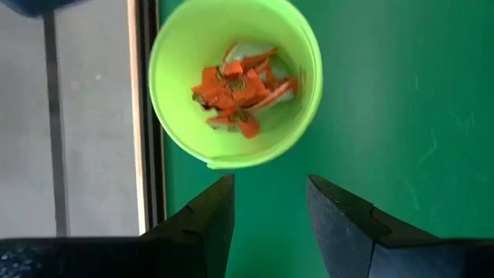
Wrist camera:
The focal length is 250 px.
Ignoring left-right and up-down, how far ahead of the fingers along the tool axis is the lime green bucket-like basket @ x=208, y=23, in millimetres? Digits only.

161

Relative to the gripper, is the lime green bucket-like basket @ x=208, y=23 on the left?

Yes.

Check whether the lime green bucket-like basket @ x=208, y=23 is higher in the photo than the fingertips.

Yes.

